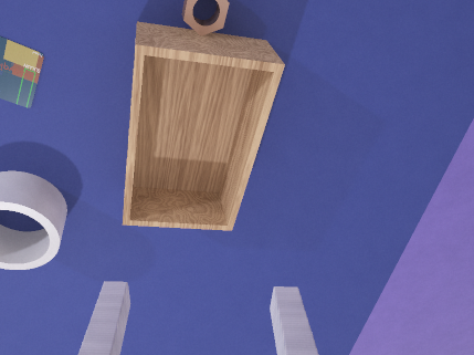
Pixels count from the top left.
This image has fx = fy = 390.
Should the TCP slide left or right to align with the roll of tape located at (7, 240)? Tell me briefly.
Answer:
Left, no doubt.
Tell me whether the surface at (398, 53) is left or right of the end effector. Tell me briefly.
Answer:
Confirmed: right.
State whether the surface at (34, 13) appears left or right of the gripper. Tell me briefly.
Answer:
Left, that's it.
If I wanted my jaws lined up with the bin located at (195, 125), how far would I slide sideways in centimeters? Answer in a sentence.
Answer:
That's 0.9 centimeters left.
